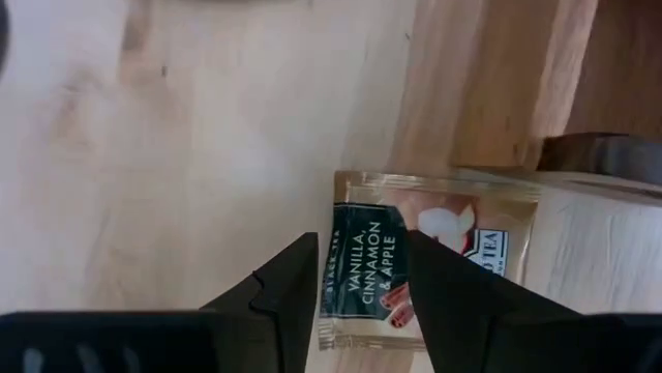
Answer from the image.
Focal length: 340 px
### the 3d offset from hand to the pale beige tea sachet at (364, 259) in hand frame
0.1 inches right, then 0.4 inches down, then 0.4 inches forward

